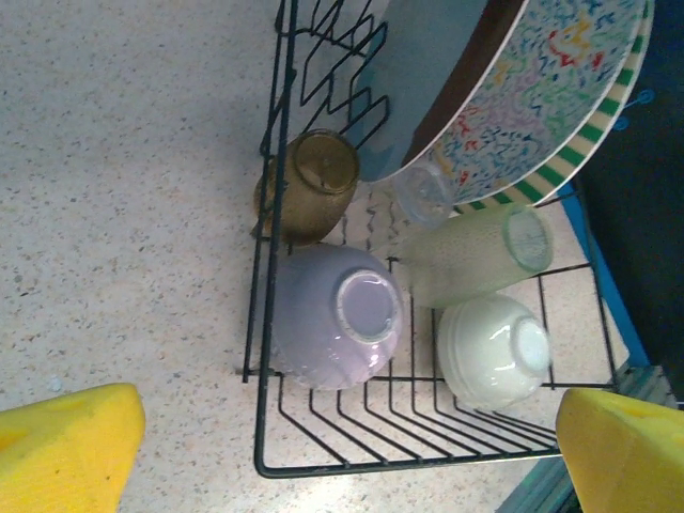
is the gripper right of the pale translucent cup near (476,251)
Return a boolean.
False
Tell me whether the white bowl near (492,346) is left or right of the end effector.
Right
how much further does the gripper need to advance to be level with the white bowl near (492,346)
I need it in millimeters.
229 millimeters
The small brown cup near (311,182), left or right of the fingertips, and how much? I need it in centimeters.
Left: 2.5 centimeters
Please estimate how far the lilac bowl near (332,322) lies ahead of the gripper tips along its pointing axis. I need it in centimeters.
16.5 centimeters
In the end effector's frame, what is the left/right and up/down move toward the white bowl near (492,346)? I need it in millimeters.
Right: 129 millimeters, down: 169 millimeters
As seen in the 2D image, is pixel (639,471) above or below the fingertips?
Below
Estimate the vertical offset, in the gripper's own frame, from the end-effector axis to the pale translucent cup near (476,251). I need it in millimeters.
Down: 77 millimeters
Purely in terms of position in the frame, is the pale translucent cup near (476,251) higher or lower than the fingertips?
Higher
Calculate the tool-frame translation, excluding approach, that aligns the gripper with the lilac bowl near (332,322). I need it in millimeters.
Left: 11 millimeters, down: 96 millimeters
